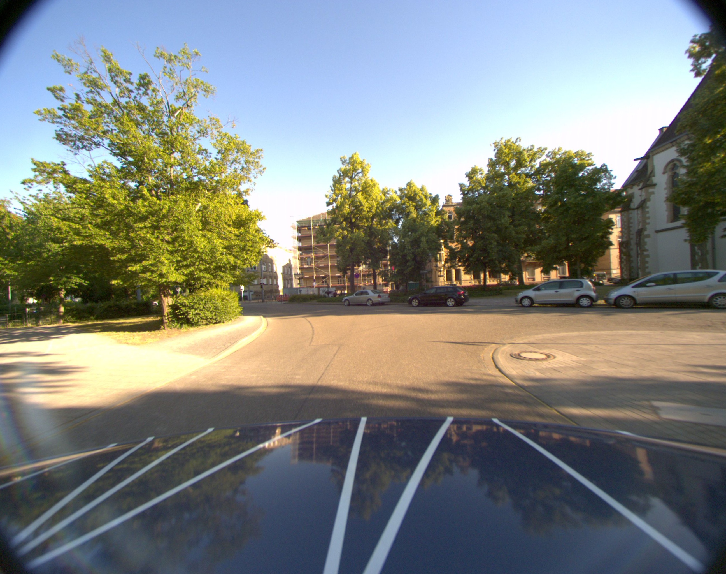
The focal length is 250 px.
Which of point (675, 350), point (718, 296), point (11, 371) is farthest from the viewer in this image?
point (718, 296)

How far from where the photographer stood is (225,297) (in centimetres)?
1314

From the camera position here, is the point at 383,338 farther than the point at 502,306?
No

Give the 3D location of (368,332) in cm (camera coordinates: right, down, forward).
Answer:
(15, 155, 939)

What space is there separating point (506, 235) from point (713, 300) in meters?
14.9

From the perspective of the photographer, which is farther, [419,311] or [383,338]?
[419,311]

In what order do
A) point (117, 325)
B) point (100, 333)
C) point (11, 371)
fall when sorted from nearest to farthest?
point (11, 371), point (100, 333), point (117, 325)

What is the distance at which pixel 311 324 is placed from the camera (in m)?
12.4

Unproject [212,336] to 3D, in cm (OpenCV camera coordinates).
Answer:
(-591, 181, 992)

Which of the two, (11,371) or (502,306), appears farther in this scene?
(502,306)

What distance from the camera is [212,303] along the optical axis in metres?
11.6

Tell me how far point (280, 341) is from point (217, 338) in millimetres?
2623

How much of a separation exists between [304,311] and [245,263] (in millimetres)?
9327

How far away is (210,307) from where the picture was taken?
1138cm

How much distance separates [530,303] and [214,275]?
16.7 metres

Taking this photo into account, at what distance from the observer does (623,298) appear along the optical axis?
454 inches

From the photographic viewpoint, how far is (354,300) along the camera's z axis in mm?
22334

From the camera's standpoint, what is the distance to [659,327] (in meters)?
8.04

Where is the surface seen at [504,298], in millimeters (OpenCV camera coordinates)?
(10964, 690, 19943)

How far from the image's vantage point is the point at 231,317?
12.8 meters

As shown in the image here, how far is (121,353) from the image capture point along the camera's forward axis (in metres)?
8.04

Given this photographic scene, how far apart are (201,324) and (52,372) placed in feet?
16.6

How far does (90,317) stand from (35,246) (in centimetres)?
645
